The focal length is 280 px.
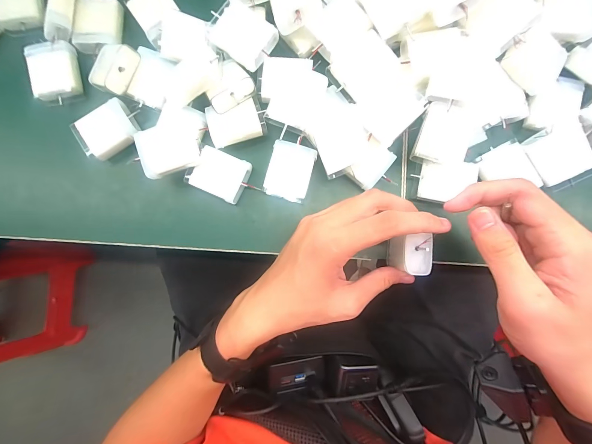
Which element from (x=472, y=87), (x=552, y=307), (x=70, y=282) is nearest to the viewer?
(x=552, y=307)

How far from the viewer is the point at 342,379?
33.2 cm

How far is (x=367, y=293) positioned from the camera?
234mm

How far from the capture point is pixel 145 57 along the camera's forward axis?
0.258 m

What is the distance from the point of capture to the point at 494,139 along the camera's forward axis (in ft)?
0.921

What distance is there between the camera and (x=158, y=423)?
27.0cm

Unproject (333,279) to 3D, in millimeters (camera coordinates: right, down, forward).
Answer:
(28, 44, 216)

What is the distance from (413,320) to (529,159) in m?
0.254

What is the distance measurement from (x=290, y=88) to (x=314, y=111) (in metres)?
0.031

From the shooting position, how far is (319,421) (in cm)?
30.9

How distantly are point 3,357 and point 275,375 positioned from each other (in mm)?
972

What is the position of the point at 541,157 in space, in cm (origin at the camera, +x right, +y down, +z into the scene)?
(22.3, -5.9, 25.9)

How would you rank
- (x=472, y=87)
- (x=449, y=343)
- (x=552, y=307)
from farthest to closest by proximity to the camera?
(x=449, y=343) → (x=472, y=87) → (x=552, y=307)

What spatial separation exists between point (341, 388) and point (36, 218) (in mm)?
370

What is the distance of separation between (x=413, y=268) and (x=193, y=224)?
0.670ft

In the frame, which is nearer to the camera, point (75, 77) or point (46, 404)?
point (75, 77)

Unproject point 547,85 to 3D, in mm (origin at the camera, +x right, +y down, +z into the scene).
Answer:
(227, -123, 257)

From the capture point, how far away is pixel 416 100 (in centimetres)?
24.6

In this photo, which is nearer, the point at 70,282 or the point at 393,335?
the point at 393,335

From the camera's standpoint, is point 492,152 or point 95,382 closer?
point 492,152

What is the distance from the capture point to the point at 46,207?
0.277m

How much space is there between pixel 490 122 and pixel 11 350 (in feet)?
4.091

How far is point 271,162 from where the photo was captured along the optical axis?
0.265 metres
